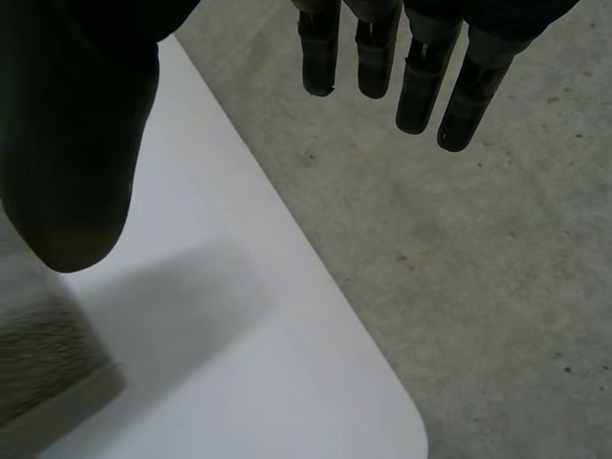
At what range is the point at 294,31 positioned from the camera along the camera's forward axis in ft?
1.802

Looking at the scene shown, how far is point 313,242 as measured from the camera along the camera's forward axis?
59.2 cm

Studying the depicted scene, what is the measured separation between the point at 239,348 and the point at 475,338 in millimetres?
343

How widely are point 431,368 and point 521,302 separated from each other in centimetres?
16.0

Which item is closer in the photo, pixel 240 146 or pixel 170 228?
pixel 170 228

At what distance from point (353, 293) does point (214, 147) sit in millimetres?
296

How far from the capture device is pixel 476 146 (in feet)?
1.577

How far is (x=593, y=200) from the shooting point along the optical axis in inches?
17.33

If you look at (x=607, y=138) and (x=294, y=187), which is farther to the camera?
(x=294, y=187)

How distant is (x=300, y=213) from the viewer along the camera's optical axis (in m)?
0.592

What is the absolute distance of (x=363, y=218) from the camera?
555mm

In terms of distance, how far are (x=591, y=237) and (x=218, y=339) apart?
445 millimetres

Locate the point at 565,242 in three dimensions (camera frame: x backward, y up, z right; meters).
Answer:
(-0.459, -0.020, 0.323)

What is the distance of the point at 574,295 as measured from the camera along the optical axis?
1.524ft

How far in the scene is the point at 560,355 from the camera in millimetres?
482

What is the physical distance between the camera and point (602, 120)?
1.389 feet

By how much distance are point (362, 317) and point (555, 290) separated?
0.258 metres

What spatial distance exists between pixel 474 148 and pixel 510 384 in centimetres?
32.6

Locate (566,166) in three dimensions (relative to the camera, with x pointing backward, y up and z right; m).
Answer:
(-0.445, 0.071, 0.315)

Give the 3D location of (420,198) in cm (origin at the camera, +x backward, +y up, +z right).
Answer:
(-51.9, 3.9, 16.2)
